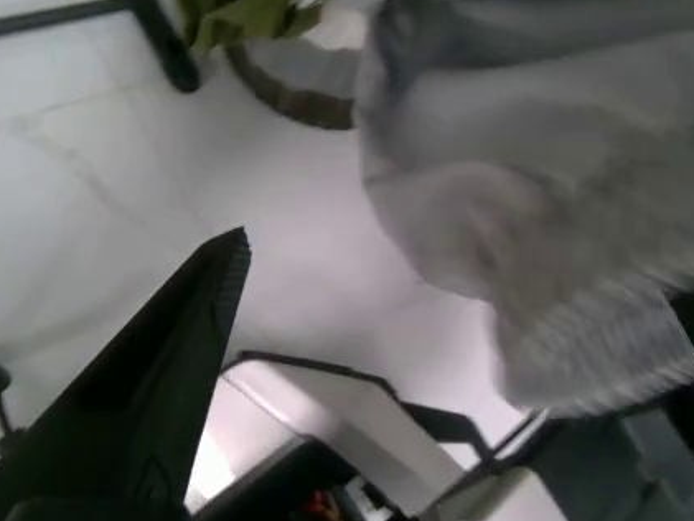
Input: Tell me the depth offset from the spot at column 590, row 513 to the spot at column 187, row 89. In centimeters, please. Number only.
Output: 45.5
Input: What is the distance between the spot at column 628, row 480 and the spot at column 439, row 483, measured point to point, in centimeters? Number only.
Output: 25.5
Input: Does the gap between the lens and the spot at column 628, row 480 exceed 20 centimetres?
Output: yep
